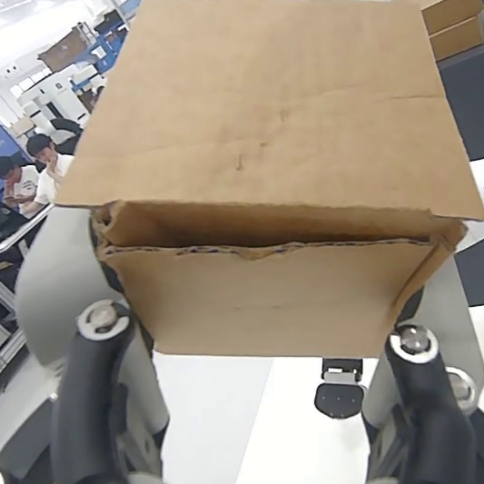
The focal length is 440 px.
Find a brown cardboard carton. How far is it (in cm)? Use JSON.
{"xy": [272, 172], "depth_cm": 8.8}
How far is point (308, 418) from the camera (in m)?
0.744
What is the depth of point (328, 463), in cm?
66.3
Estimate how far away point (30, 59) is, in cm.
708.6
